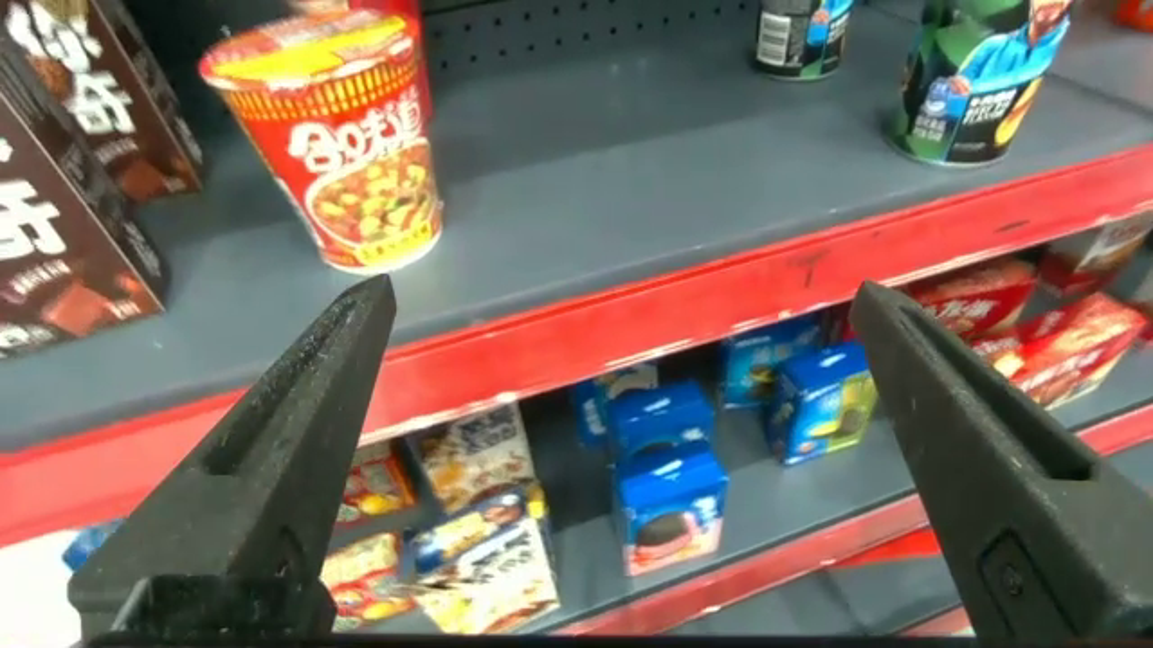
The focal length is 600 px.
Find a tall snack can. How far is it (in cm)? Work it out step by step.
Location: (802, 26)
Edge pixels: (757, 39), (844, 39)
Size in pixels = 844 − 757 = 87 px
Real size ≈ 6.1 cm
Depth = focal length × real size / size in pixels = 600 × 6.1 / 87 = 42.1 cm
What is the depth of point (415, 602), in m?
0.574
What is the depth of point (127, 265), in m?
0.272
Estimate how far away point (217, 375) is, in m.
0.258
